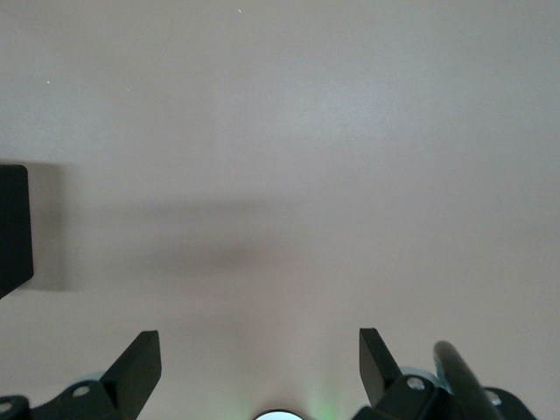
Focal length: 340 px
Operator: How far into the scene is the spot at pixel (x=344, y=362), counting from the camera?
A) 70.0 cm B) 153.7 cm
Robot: A) 70.0 cm
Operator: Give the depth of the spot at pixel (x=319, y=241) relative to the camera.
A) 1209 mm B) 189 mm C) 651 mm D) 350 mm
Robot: C) 651 mm
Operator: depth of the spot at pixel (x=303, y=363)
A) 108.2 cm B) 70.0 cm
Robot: B) 70.0 cm
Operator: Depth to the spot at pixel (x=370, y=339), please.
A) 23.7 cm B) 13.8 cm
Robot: B) 13.8 cm
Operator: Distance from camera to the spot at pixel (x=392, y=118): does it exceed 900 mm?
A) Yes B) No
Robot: B) No
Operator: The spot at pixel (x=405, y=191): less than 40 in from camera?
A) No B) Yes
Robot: B) Yes
